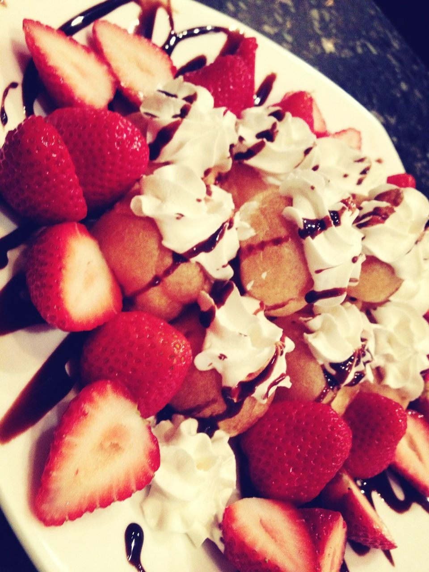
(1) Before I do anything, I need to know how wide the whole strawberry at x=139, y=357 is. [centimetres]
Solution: 3.0 cm
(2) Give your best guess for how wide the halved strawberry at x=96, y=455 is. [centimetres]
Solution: 2.8 cm
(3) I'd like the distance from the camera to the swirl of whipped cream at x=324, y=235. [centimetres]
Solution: 23.6 cm
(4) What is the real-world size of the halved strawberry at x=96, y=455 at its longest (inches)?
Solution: 1.6 in
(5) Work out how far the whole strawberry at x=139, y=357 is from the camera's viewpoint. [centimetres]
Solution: 20.9 cm
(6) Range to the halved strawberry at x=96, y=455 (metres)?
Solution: 0.196 m
